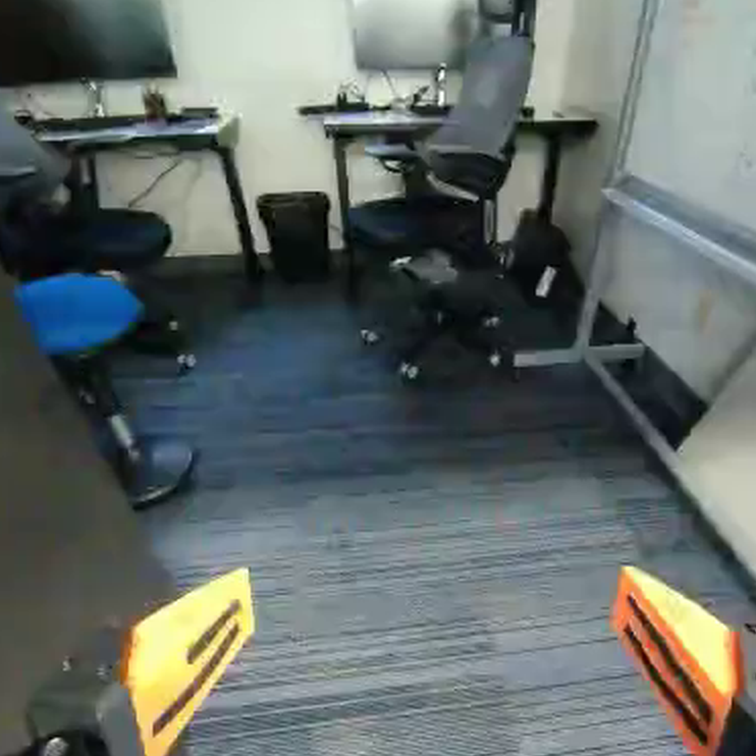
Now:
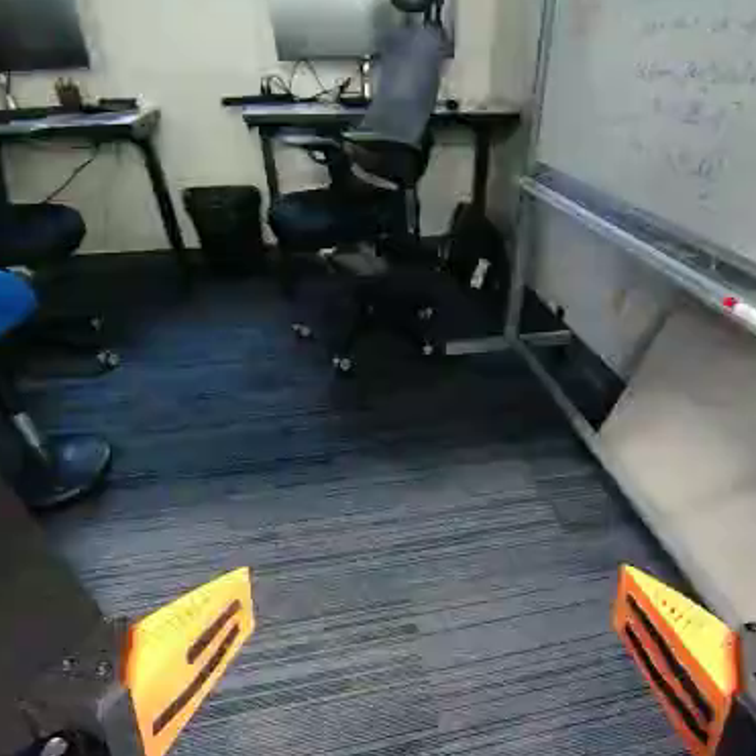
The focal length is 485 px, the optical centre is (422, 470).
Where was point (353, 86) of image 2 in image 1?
[428, 94]
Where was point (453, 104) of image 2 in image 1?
[529, 112]
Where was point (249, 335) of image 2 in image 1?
[318, 340]
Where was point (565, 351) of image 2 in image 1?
[637, 365]
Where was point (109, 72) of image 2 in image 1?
[192, 80]
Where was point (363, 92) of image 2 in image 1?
[438, 100]
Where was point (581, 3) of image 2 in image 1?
[687, 15]
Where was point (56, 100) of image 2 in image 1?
[142, 108]
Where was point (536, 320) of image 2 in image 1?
[609, 333]
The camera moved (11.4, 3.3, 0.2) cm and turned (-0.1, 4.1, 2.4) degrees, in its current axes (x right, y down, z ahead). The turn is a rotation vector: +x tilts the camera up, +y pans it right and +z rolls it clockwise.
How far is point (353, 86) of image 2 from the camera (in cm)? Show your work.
Same point in image 1: (428, 94)
Lens distortion: small
With the camera's turn undone = (428, 94) rotated by (0.1, -4.1, -2.4) degrees = (377, 92)
Disparity in x = 377 - 353 = 24 px
Pixels from centre = 377 - 422 = -45 px
Depth = (focal length · move right - pixels from centre · move ahead) / disparity = (485 · 11.4 - (-45) · 0.2) / 24 = (5529 - (-9)) / 24 = 5538 / 24 = 230.8 cm
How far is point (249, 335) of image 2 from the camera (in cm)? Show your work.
Same point in image 1: (318, 340)
Lens distortion: small
With the camera's turn undone = (318, 340) rotated by (0.1, -4.1, -2.4) degrees = (275, 342)
Disparity in x = 275 - 249 = 26 px
Pixels from centre = 275 - 422 = -147 px
Depth = (focal length · move right - pixels from centre · move ahead) / disparity = (485 · 11.4 - (-147) · 0.2) / 26 = (5529 - (-29.4)) / 26 = 5558.4 / 26 = 213.8 cm
